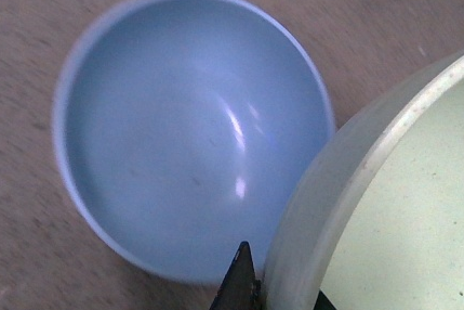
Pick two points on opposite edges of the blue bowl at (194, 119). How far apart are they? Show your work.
Physical span ≈ 13.3 cm
Opposite edges: (116, 252), (249, 3)
Apparent span = √((249 − 116)² + (252 − 3)²) = 282 px
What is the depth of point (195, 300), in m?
0.235
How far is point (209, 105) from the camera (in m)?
0.248
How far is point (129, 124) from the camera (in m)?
0.225
